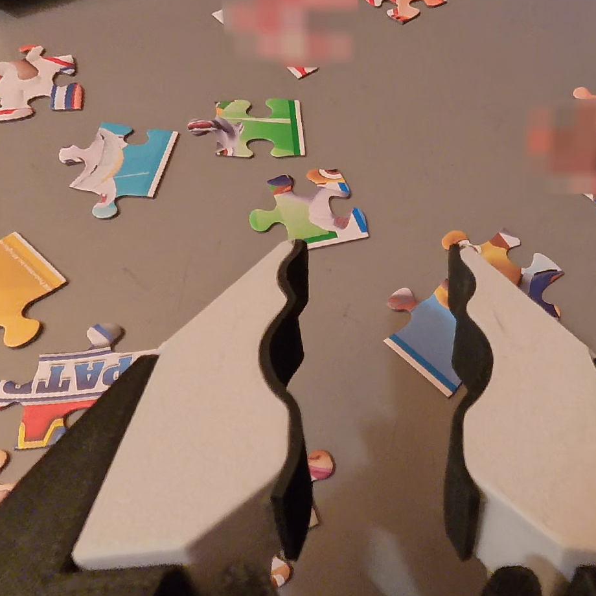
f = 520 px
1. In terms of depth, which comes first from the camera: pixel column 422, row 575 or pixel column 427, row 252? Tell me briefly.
Should be pixel column 422, row 575.
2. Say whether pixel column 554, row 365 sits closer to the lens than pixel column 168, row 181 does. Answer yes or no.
Yes.
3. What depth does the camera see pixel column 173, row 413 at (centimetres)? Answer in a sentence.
It's roughly 9 cm from the lens.
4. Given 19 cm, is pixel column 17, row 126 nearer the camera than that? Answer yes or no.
No.
